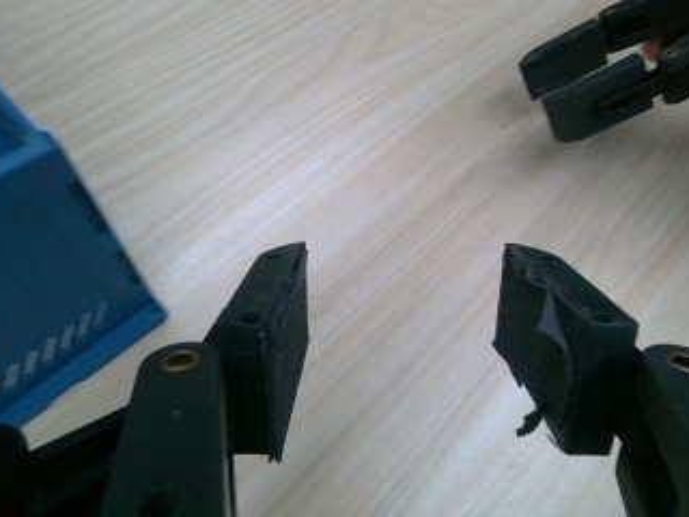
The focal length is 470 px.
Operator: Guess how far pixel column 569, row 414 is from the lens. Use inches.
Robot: 3.0 inches
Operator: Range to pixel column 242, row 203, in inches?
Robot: 8.7 inches
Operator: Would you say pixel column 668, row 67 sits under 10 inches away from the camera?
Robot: yes
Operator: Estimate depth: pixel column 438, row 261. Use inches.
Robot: 8.5 inches
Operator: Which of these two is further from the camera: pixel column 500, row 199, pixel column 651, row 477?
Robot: pixel column 500, row 199
